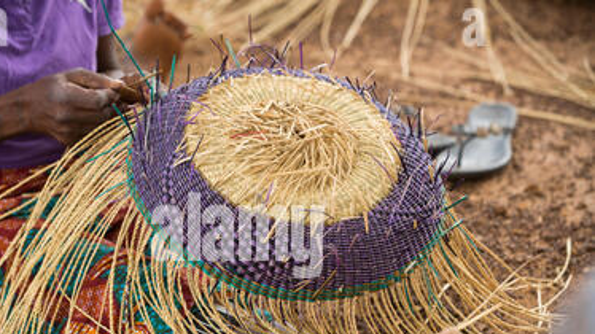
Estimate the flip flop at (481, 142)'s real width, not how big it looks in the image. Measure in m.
Edge to edge, the flip flop at (481, 142) spans 0.10 metres.
